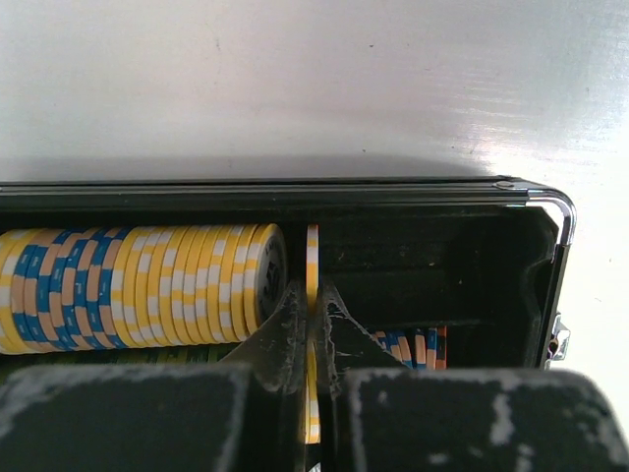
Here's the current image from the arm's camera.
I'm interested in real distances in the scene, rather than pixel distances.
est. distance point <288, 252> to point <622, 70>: 150 millimetres.
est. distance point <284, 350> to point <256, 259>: 47 millimetres.
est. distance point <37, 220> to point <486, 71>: 161 millimetres.
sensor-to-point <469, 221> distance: 154 millimetres.
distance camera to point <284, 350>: 84 millimetres.
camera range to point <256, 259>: 126 millimetres.
